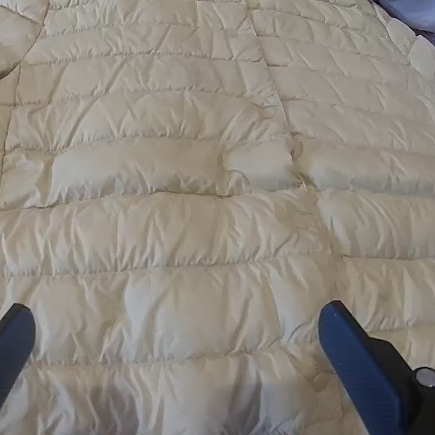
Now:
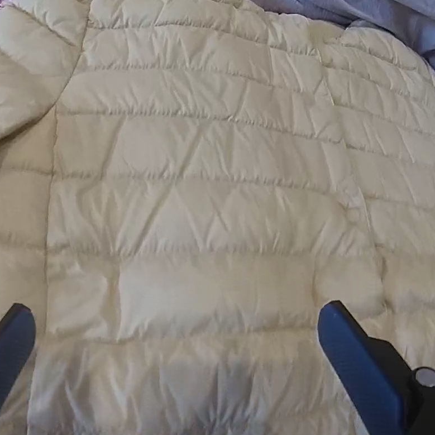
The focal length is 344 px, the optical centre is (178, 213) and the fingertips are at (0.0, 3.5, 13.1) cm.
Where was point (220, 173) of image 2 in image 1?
[138, 87]
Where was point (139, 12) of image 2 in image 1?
out of view
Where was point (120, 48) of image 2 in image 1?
[71, 19]
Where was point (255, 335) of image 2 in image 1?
[155, 193]
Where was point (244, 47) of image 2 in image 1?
[172, 3]
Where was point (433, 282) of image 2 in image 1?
[360, 160]
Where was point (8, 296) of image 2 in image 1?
out of view
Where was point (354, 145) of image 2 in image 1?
[275, 63]
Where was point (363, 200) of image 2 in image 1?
[280, 100]
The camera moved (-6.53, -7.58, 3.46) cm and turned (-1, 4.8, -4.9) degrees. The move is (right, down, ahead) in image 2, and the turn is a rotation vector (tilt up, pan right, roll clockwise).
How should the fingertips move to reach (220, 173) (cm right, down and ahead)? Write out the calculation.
In image 1: (138, 87)
Lens distortion: small
With the camera's turn undone = (138, 87) rotated by (1, -4.8, 4.9) degrees = (120, 74)
Shift in x = 120 - 220 = -100 px
Pixels from centre = 120 - 178 = -58 px
Depth = (focal length × move right - pixels from centre × move ahead) / shift = (344 × (-6.53) - (-58) × 3.46) / (-100) = (-2246.32 - (-200.68)) / (-100) = -2045.64 / (-100) = 20.5 cm
Right of the camera = (x - centre x) × depth / focal length = (220 - 178) × 20.5 / 344 = 2.5 cm
Down from the camera = (y - centre y) × depth / focal length = (173 - 213) × 20.5 / 344 = -2.4 cm
From the fingertips = (right, down, depth) - fingertips = (2.5, -2.4, 20.5) - (0.0, 3.5, 13.1) = (2.5, -5.9, 7.4) cm
Would closing now pinch that exact spot? no
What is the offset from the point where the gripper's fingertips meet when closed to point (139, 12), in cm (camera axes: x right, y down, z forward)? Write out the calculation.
In image 1: out of view, so can't triangulate
Depth by eye ≈ 24.1 cm
Right of the camera ≈ -3.1 cm
Down from the camera ≈ -16.2 cm
From the fingertips = (right, down, depth) - fingertips = (-3.1, -16.2, 24.1) - (0.0, 3.5, 13.1) = (-3.1, -19.7, 11.0) cm
Would closing now pinch that exact spot? no
